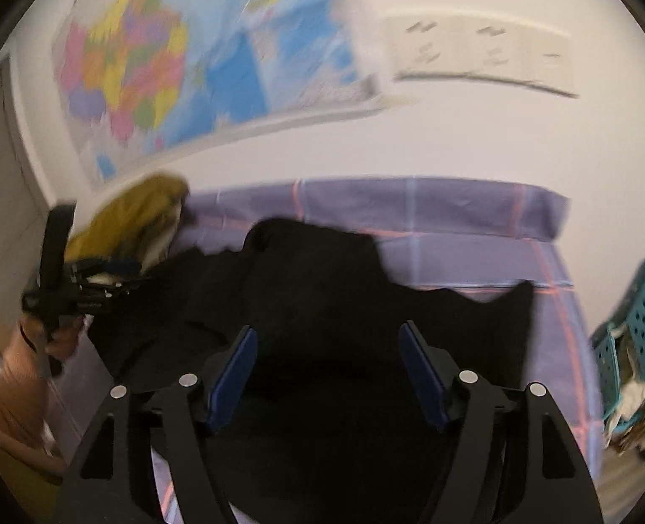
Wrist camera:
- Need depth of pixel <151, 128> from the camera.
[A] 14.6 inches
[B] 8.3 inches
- A
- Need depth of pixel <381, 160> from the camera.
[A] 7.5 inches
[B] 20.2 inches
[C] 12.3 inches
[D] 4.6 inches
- C
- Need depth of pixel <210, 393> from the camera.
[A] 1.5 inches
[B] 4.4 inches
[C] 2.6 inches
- C
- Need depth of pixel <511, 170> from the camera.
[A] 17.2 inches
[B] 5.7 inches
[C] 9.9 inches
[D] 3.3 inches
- C
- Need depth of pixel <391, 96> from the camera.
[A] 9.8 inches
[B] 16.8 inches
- A
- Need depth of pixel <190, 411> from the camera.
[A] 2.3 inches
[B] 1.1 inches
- A
